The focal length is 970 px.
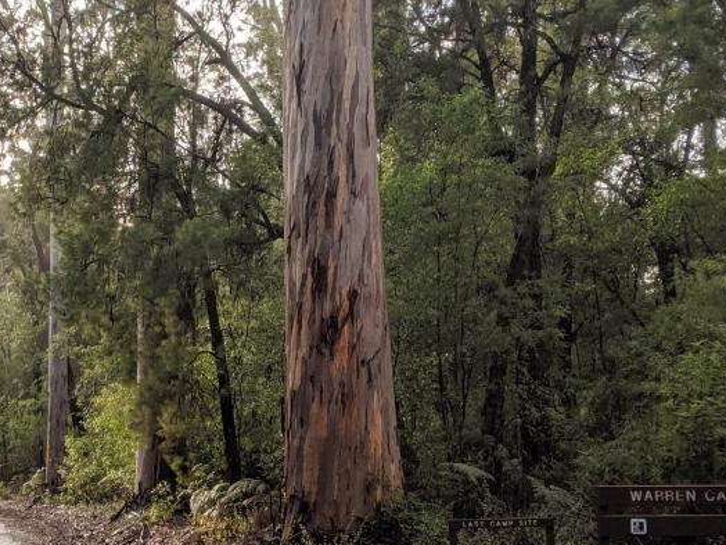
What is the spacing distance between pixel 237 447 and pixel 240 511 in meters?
2.92

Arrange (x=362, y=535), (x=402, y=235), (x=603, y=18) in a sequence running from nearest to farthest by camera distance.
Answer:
(x=362, y=535) → (x=402, y=235) → (x=603, y=18)

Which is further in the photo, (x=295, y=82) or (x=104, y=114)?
(x=104, y=114)

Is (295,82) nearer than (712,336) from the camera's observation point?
Yes

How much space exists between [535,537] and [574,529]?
0.49 metres

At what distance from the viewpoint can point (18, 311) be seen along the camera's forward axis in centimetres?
2737

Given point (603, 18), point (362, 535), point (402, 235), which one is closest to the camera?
point (362, 535)

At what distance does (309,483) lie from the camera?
978 centimetres

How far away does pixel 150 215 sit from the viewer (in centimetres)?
1444

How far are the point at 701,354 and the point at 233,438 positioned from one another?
6.61 m

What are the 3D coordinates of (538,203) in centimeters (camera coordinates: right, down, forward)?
(252, -100, 1491)

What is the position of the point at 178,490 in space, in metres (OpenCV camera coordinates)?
(-3.19, 3.75, 16.40)

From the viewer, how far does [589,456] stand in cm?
1227

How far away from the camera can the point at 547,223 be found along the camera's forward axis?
1610 centimetres

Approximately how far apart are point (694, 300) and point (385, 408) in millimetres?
8492

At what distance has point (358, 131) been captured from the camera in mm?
10368

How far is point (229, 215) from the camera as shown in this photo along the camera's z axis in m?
13.8

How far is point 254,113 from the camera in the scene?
49.0 ft

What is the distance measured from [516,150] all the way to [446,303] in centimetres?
311

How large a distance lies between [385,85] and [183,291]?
454cm

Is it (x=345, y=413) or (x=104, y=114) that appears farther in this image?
(x=104, y=114)

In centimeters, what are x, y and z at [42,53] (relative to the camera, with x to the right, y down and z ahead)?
(-482, -330, 1424)

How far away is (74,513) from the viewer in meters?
19.8
